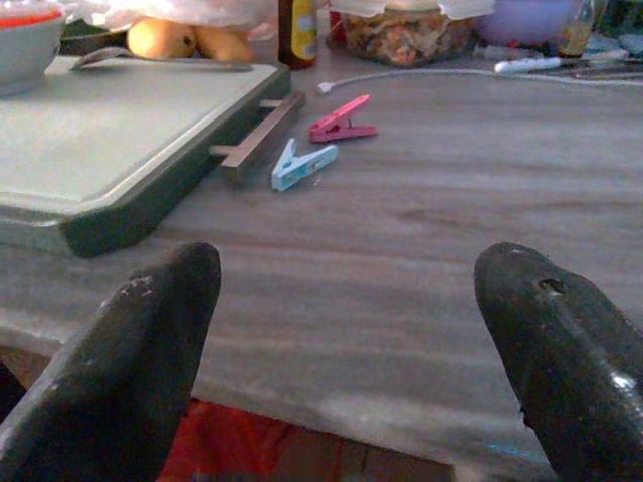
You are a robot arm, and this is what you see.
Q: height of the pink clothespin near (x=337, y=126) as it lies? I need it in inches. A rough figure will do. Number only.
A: 1
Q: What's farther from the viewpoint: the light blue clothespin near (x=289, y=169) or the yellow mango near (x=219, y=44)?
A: yellow mango
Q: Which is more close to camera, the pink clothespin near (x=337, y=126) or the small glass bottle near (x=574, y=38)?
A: pink clothespin
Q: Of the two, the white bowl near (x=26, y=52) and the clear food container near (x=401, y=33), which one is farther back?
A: clear food container
